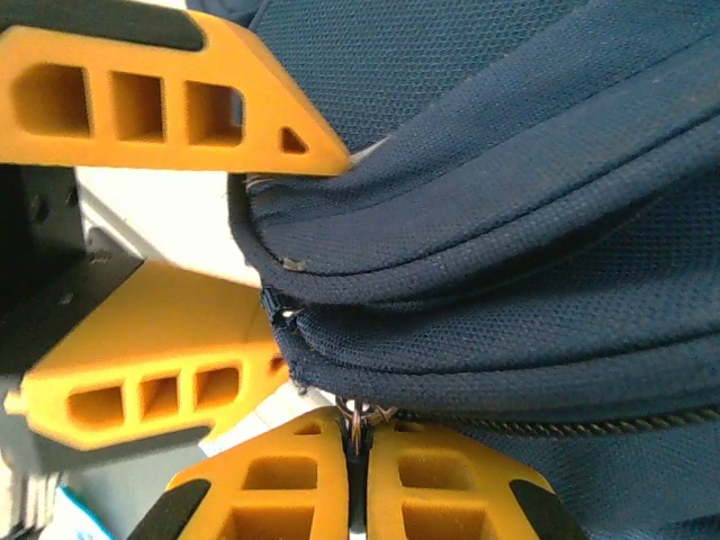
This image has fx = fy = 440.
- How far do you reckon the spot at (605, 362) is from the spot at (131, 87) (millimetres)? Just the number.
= 87
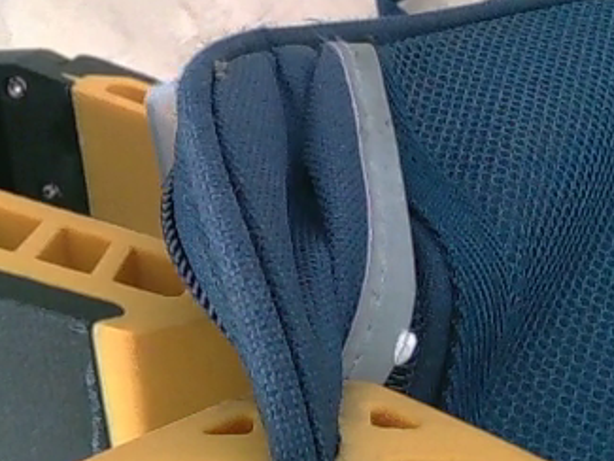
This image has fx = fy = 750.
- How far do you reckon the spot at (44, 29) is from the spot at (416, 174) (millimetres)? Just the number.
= 478
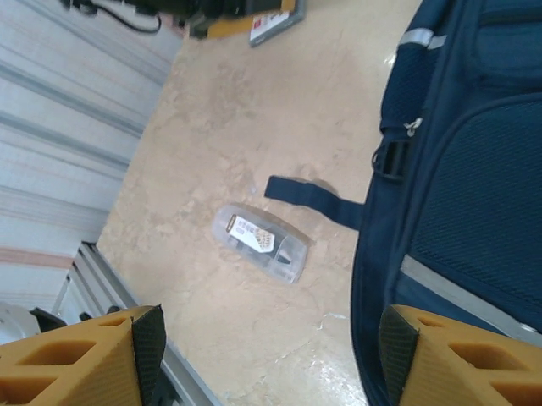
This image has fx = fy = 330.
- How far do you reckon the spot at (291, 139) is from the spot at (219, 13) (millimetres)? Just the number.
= 141
